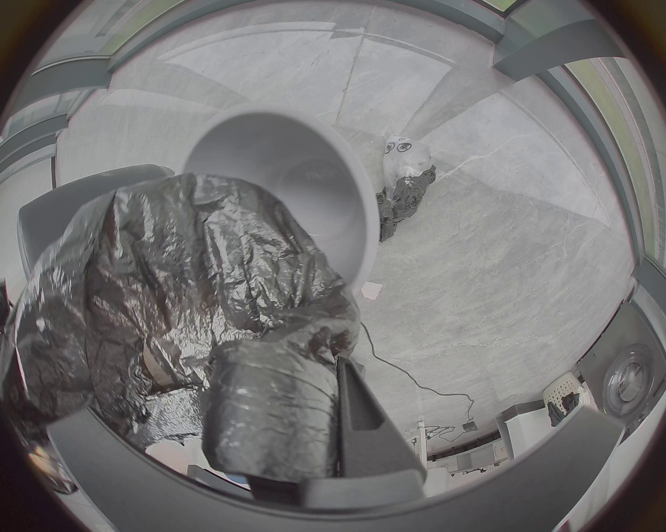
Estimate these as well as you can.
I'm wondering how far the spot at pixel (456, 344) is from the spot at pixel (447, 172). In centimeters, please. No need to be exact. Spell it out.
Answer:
Fifty-three centimetres.
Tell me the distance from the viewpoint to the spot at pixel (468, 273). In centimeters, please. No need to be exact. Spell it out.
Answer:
Thirty-nine centimetres.
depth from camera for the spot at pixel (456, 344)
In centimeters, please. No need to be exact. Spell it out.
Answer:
Fifty centimetres.
